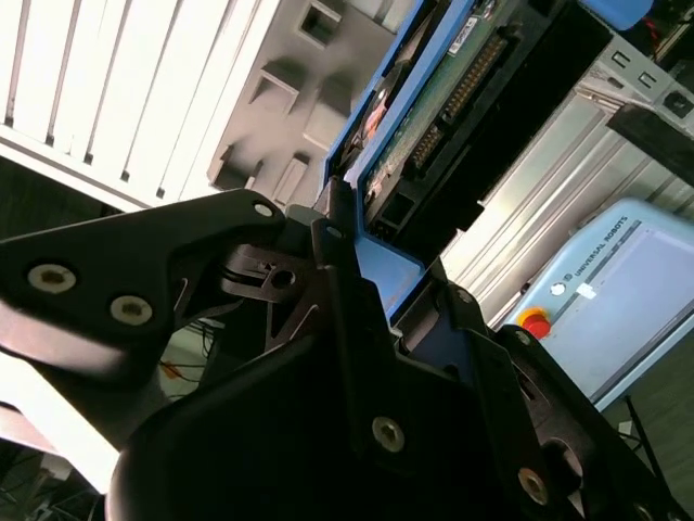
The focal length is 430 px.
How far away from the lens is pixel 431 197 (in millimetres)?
132

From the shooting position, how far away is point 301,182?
0.45 metres

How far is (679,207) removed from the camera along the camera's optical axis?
0.48 m

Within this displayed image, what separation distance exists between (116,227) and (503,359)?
0.09m

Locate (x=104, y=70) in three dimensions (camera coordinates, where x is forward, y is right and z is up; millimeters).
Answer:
(407, -231, 179)

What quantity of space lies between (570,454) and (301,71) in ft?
1.26

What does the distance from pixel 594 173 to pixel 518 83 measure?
0.41 metres

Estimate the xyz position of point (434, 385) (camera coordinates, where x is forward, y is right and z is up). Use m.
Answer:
(0.090, 0.019, -0.027)

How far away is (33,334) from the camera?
6.4cm

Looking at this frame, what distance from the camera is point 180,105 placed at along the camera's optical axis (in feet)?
1.39

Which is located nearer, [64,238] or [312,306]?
[64,238]

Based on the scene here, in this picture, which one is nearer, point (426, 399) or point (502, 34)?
point (426, 399)

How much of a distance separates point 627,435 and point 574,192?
179.0cm

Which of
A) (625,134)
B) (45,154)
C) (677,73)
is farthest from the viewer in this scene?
(45,154)

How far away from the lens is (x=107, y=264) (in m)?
0.07

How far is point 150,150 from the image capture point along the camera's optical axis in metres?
0.45

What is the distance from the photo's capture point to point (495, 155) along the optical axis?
12.4cm

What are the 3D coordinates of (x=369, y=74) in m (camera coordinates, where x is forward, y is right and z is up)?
(0.402, 0.022, 0.171)

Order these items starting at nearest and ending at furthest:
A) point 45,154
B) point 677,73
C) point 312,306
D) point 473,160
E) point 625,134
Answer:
point 312,306 → point 473,160 → point 625,134 → point 677,73 → point 45,154

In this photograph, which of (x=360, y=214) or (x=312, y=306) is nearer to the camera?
(x=312, y=306)

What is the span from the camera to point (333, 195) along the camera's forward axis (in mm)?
148

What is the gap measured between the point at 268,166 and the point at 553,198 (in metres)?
0.31
